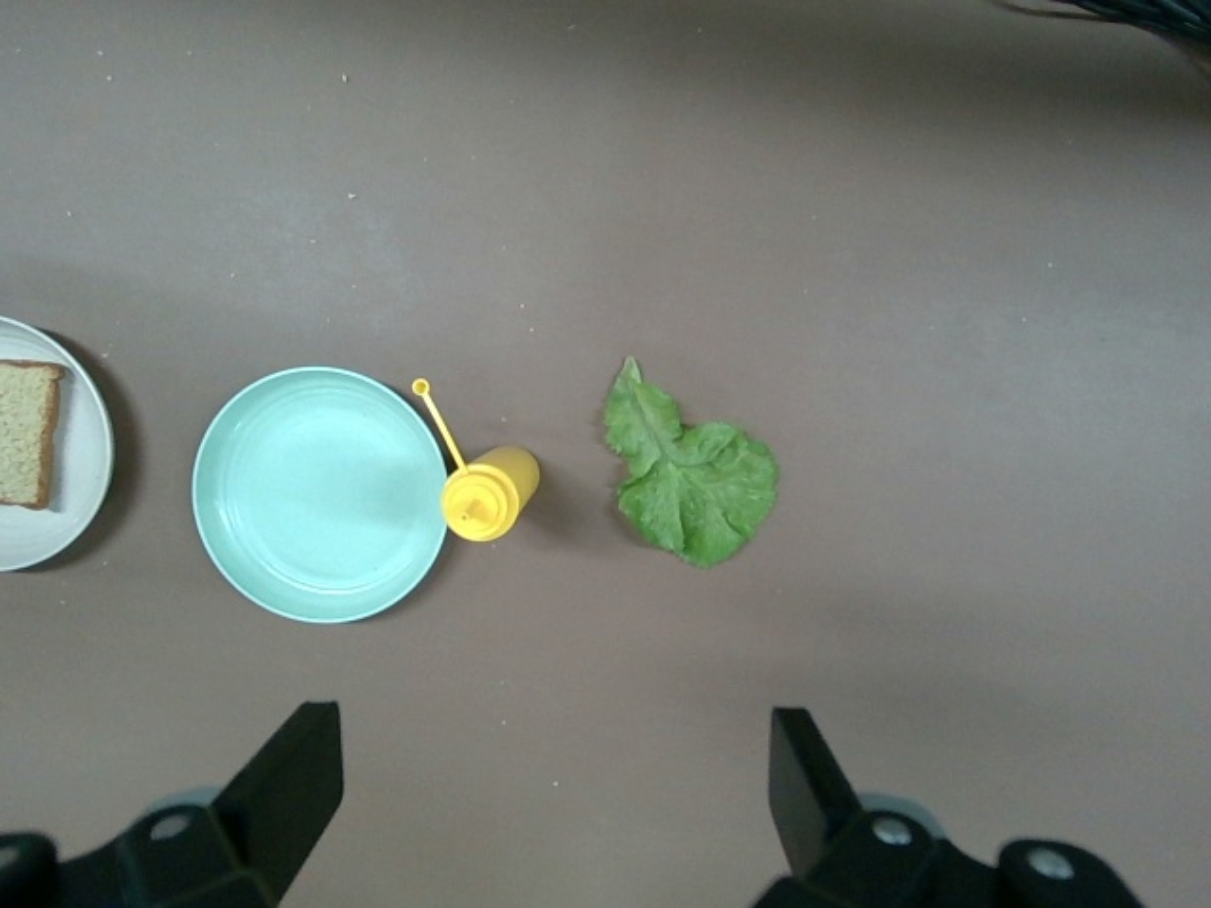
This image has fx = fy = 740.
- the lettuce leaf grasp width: 10 cm
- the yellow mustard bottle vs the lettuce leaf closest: The yellow mustard bottle
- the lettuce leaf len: 14 cm
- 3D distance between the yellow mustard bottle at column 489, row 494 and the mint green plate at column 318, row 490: 22 cm
